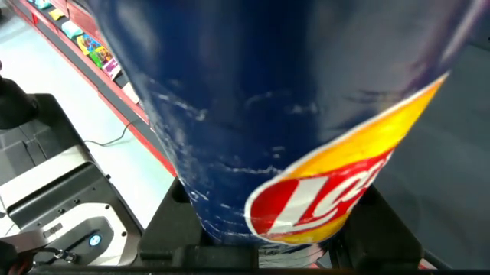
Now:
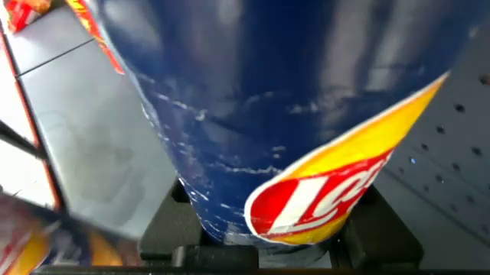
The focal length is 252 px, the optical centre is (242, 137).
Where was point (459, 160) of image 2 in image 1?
out of view
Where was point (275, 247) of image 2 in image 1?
on the gripper
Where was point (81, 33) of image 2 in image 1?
out of view
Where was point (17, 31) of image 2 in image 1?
out of view
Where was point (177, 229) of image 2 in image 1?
on the gripper
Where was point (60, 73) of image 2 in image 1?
out of view
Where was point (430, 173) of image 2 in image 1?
out of view
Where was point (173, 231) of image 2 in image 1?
on the gripper
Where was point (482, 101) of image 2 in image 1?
out of view
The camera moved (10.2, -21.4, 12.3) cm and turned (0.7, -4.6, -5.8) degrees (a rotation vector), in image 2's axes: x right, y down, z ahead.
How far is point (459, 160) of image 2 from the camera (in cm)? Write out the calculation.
Same point in image 1: out of view, so can't triangulate
Depth by eye ~ 18.8 cm
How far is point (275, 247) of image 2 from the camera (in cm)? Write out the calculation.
Same point in image 1: it moves with the camera, so can't triangulate
Depth by eye ~ 7.4 cm
